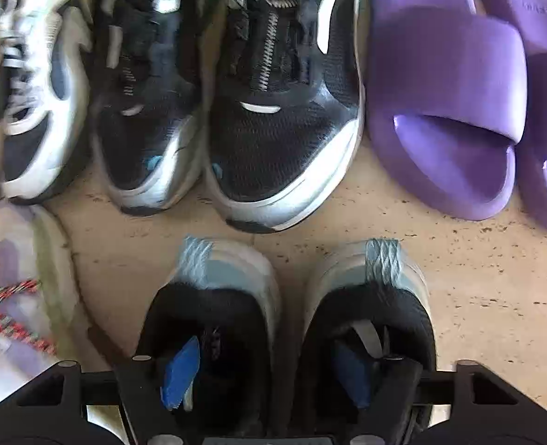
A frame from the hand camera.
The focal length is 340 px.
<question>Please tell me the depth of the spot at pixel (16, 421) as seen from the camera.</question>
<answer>1.9 in</answer>
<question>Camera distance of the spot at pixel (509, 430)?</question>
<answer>1.9 in</answer>
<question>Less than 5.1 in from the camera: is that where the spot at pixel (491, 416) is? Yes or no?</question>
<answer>yes</answer>
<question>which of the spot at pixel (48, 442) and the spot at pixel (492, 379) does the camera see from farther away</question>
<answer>the spot at pixel (492, 379)</answer>
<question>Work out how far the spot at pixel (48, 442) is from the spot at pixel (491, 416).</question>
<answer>3.4 in</answer>
